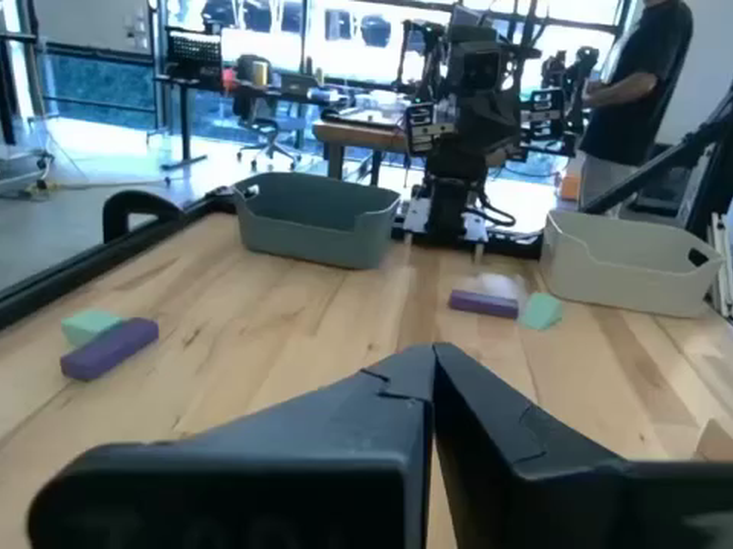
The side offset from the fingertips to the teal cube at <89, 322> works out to 25 cm to the left.
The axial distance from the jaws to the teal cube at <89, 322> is 27 cm.
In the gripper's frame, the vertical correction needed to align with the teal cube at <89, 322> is 11 cm down.
